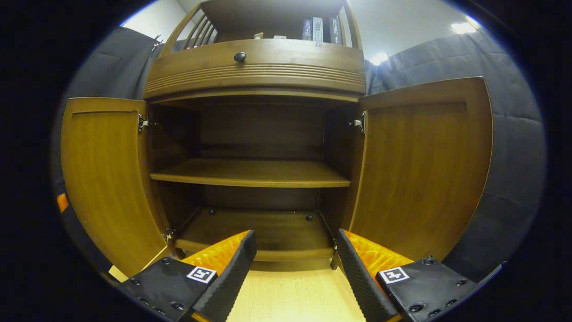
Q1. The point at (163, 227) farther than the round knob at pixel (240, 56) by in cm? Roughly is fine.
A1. ~10cm

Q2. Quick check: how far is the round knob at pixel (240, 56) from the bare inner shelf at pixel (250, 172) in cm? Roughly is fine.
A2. ~29cm

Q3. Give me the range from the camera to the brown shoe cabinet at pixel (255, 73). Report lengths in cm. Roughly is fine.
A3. ~26cm

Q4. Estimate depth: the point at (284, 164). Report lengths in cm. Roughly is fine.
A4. ~48cm

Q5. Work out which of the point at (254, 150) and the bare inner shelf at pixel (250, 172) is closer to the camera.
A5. the bare inner shelf at pixel (250, 172)

